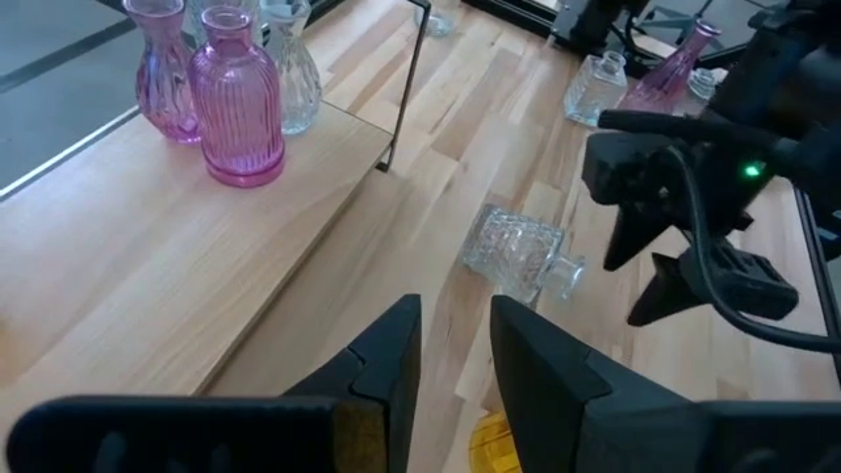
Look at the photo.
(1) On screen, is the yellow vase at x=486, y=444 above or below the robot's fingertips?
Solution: below
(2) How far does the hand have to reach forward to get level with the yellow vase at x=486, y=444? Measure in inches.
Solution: 5.7 in
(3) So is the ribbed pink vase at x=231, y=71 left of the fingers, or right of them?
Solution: left
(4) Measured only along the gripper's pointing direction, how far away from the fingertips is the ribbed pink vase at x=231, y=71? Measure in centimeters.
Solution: 20.7 cm
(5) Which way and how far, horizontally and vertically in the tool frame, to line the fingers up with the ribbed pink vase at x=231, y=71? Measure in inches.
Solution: left: 5.5 in / up: 2.6 in
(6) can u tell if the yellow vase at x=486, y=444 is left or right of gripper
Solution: right
